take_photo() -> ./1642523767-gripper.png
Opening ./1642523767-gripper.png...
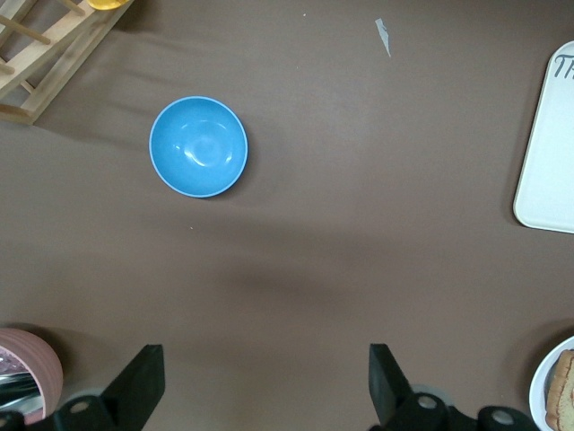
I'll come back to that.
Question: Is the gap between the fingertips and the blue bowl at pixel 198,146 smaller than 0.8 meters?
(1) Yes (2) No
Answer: (1)

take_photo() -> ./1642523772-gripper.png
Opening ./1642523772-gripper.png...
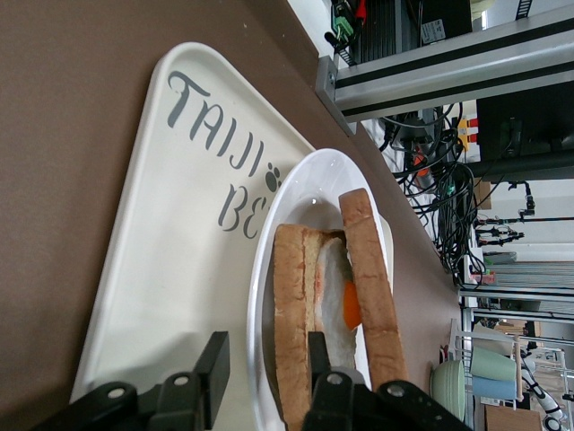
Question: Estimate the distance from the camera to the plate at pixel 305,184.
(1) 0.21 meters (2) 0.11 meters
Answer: (1)

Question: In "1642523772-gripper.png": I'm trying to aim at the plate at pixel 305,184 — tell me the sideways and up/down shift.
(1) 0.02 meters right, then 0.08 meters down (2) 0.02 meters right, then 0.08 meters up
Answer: (2)

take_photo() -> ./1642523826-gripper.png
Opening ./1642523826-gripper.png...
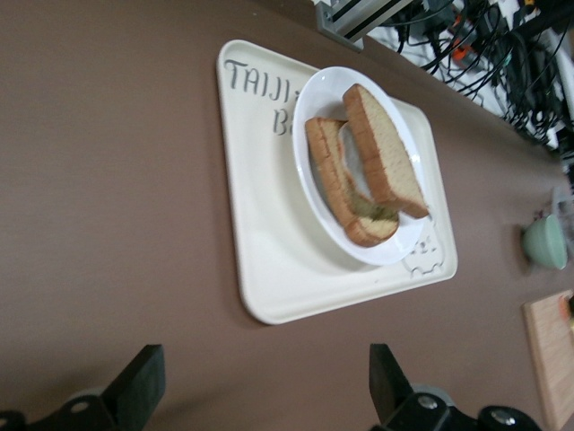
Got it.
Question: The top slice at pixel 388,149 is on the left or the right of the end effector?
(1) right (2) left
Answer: (1)

